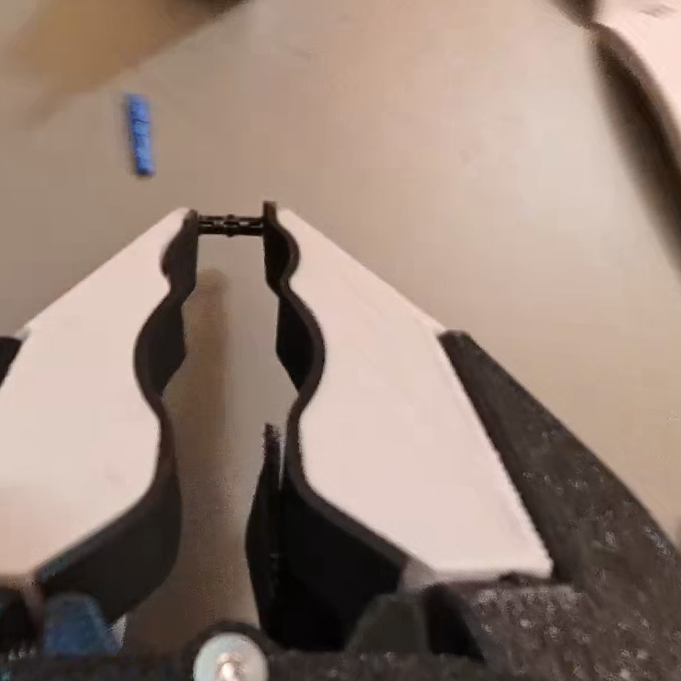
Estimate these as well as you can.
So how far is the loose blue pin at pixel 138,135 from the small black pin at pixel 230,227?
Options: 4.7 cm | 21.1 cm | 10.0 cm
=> 4.7 cm
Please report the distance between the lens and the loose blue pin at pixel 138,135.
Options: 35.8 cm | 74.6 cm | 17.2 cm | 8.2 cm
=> 17.2 cm
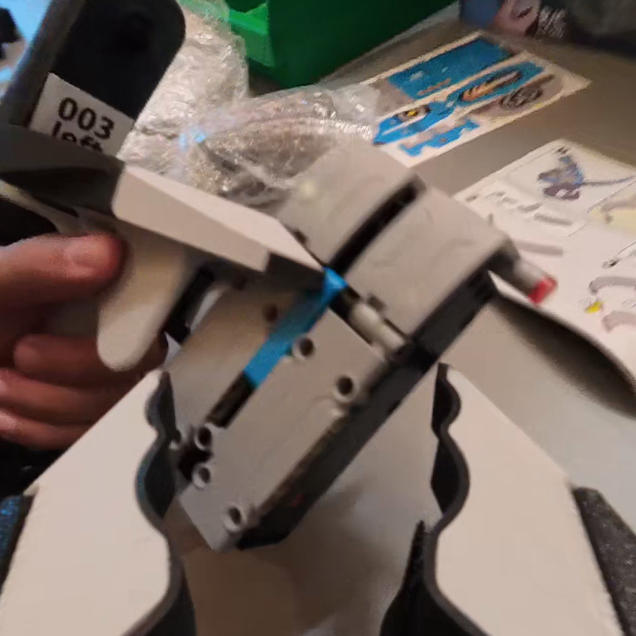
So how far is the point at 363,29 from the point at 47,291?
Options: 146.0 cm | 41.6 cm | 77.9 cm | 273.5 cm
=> 41.6 cm
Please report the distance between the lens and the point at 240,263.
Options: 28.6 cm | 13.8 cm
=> 13.8 cm
